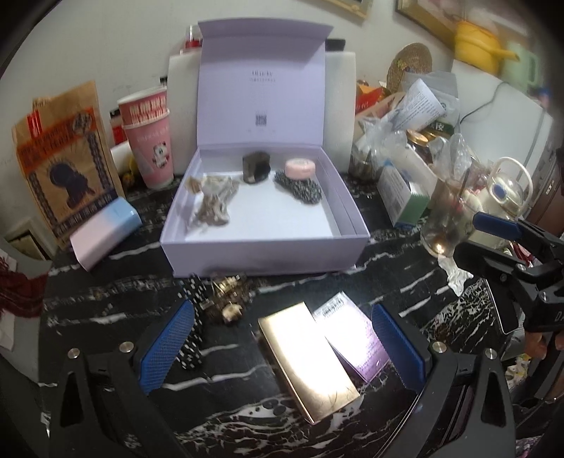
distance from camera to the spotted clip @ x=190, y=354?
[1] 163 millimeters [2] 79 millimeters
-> [1] 163 millimeters
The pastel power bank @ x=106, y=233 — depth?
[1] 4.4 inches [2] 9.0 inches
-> [2] 9.0 inches
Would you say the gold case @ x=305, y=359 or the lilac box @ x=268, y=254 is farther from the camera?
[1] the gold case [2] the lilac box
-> [2] the lilac box
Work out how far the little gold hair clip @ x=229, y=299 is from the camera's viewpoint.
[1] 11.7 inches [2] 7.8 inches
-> [2] 7.8 inches
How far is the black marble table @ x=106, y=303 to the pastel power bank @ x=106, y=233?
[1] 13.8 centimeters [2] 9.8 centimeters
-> [2] 9.8 centimeters
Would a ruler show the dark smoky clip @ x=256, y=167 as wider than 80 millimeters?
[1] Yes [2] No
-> [2] No
